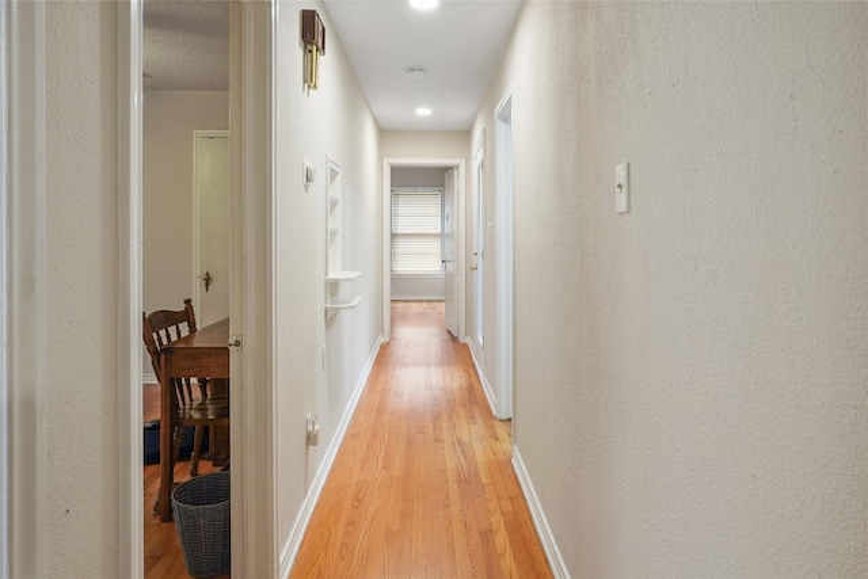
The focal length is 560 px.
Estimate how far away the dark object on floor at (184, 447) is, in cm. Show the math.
Edge pixels: (143, 443), (209, 443)
Actual size ≈ 36.1 cm
Apparent size = 209 − 143 = 66 px
Depth = focal length × actual size / apparent size = 560 × 36.1 / 66 = 306.3 cm
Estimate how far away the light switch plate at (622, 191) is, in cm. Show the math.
Edge pixels: (621, 162), (621, 213)
Actual size ≈ 11.3 cm
Apparent size = 213 − 162 = 51 px
Depth = focal length × actual size / apparent size = 560 × 11.3 / 51 = 124.1 cm
